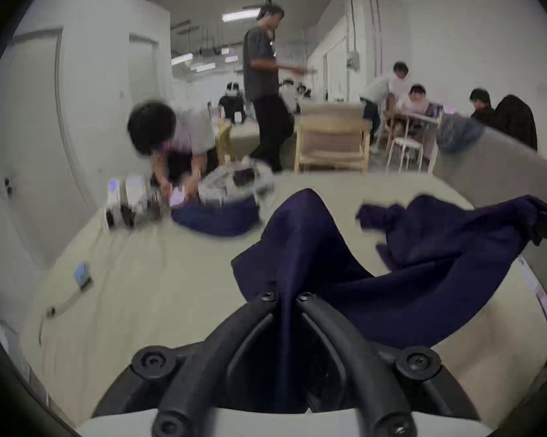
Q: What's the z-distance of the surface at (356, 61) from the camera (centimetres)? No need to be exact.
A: 246 centimeters
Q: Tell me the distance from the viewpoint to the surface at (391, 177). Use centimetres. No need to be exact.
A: 81 centimeters
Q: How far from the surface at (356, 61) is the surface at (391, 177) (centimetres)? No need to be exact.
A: 336 centimeters
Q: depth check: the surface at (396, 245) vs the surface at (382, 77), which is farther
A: the surface at (382, 77)
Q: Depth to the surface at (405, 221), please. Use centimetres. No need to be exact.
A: 44 centimeters
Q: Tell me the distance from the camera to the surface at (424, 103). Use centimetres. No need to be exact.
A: 177 centimeters
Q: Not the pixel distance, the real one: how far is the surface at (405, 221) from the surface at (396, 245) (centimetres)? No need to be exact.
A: 9 centimeters
